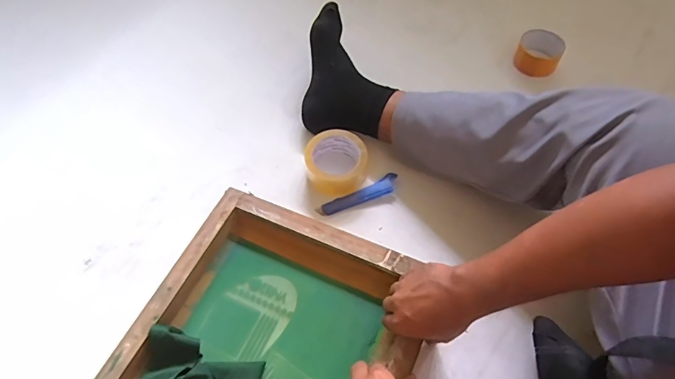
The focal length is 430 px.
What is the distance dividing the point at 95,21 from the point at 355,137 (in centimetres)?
63.7

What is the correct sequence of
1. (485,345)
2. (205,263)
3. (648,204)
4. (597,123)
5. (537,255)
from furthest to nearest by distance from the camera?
(205,263), (485,345), (597,123), (537,255), (648,204)

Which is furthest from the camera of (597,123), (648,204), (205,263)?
(205,263)

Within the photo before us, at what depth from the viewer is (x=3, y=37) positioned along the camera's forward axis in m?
0.849

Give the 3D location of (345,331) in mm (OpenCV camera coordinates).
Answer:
(12, 198, 601)

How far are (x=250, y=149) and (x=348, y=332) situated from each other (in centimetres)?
36.3

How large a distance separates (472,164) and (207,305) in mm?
429

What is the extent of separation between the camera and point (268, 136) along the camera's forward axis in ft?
2.548

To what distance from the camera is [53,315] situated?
62.2cm

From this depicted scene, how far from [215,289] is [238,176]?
0.655ft

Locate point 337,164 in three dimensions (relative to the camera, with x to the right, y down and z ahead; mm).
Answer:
(1, -44, 736)

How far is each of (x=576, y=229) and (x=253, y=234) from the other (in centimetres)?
43.7

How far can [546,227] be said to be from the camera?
0.404 metres

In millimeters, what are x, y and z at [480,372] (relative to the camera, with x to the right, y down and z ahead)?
(186, 238, 560)

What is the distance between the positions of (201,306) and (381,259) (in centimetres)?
26.3

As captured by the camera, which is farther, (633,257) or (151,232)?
(151,232)

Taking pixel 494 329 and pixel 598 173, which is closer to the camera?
pixel 598 173

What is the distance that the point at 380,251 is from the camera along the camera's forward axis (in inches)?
24.12

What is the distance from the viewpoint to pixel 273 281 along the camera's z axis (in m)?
0.640

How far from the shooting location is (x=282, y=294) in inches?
24.72

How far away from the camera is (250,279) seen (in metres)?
0.641

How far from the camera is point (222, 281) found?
2.072 feet

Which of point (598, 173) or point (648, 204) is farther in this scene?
point (598, 173)
